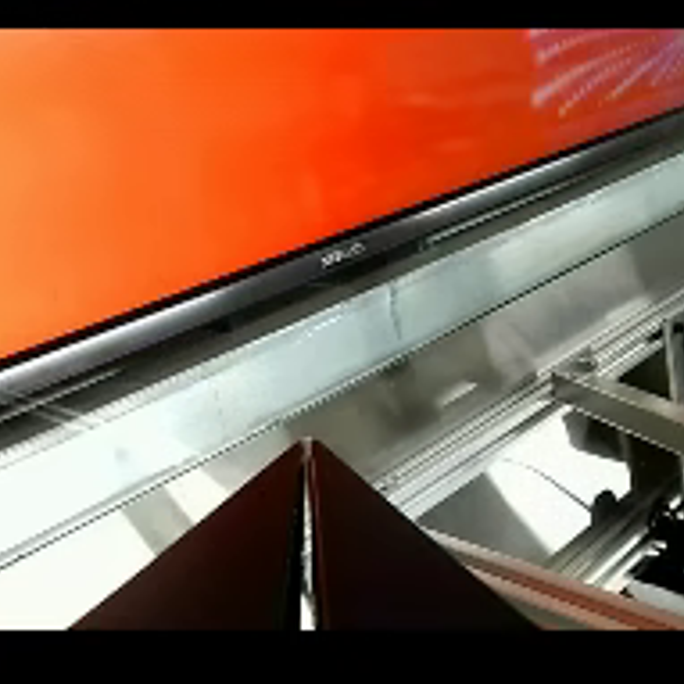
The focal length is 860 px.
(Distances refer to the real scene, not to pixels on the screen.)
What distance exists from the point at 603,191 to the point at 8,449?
40.0 centimetres

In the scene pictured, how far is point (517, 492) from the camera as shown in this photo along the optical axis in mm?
511

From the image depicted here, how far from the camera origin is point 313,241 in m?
0.397

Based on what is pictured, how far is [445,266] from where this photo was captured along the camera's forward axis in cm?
46.0

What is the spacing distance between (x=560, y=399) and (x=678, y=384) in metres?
0.142

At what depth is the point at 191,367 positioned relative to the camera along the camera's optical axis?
1.183 feet

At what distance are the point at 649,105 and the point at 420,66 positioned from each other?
0.744ft

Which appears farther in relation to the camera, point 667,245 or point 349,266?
point 667,245

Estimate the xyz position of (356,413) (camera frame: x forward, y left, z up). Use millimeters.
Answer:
(429, -7, -36)

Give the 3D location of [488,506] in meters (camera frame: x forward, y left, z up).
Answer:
(0.490, -0.083, -0.093)

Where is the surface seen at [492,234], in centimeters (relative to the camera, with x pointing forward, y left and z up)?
(48.8, -8.4, 6.0)

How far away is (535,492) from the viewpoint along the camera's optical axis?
52.8cm

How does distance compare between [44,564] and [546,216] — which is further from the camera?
[546,216]

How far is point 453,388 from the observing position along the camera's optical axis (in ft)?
1.560

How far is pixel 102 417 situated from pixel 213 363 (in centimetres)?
5.5

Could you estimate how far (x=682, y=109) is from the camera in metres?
0.617

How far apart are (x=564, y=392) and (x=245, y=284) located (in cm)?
22.2

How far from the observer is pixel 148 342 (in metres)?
0.341

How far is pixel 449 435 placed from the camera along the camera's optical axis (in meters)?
0.474

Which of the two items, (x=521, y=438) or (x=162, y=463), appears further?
(x=521, y=438)
